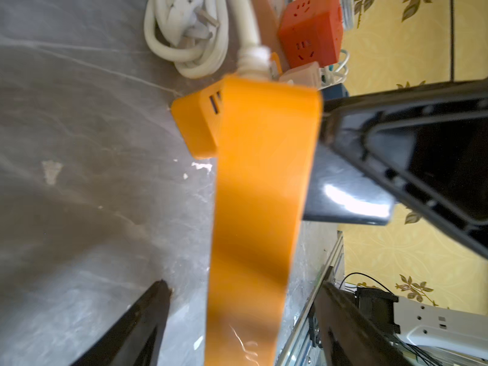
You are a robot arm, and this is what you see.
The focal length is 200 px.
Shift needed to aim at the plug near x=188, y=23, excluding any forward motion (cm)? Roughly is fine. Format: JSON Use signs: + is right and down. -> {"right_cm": -3, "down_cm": -11}
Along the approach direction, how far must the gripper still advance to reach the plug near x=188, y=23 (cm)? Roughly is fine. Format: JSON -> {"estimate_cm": 8}
